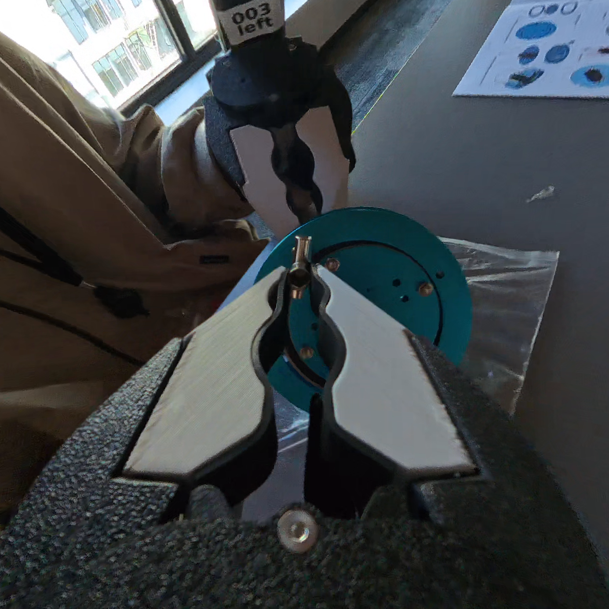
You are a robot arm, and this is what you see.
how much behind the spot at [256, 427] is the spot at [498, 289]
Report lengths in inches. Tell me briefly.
I'd say 6.7 inches.
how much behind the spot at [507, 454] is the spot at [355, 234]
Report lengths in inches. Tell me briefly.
I'd say 4.5 inches.
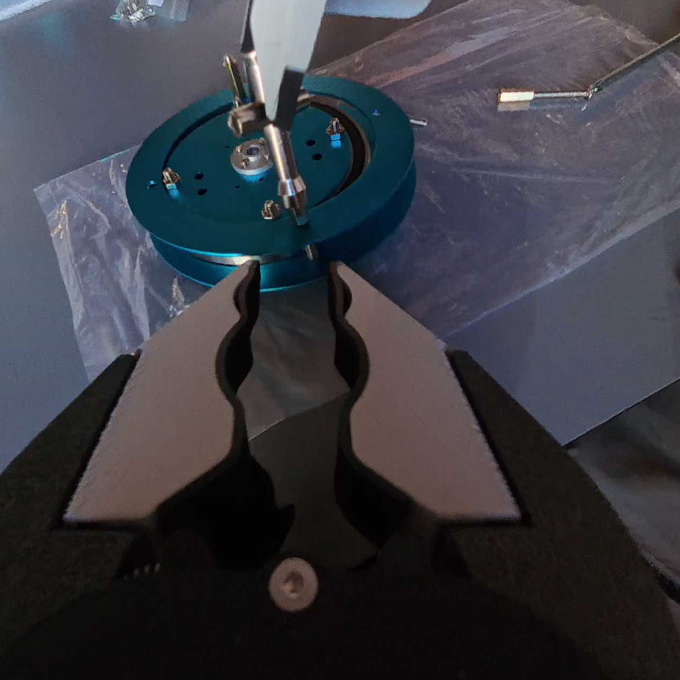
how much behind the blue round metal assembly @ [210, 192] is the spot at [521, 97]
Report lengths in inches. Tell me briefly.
I'd say 1.8 inches.
